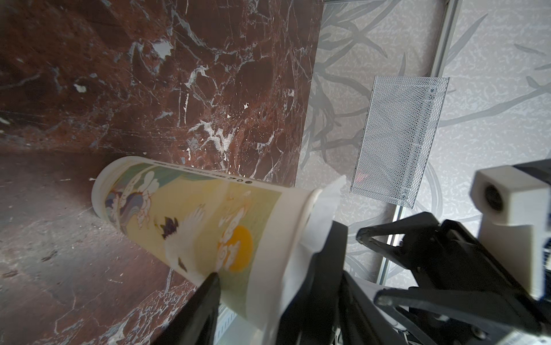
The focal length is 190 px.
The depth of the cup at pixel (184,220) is 4.2 in.
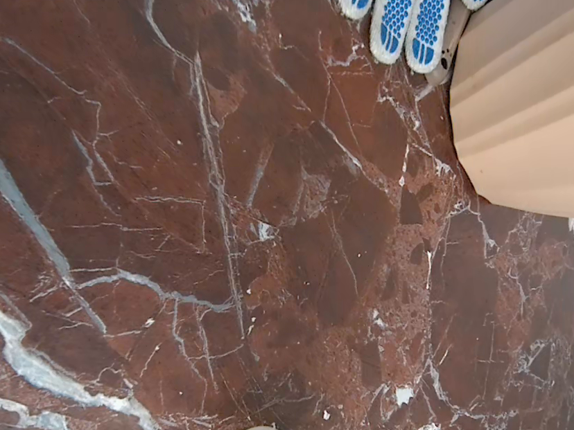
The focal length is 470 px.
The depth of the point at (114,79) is 8.5 in.
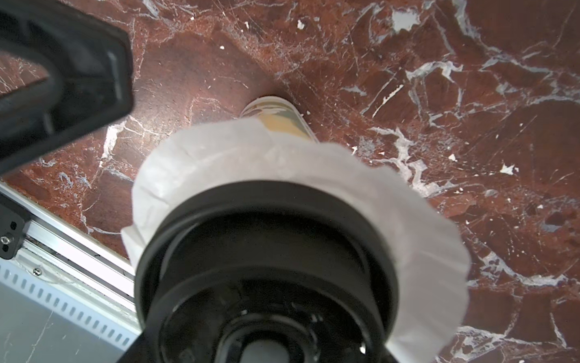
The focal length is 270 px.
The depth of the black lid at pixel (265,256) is 2.6 in.
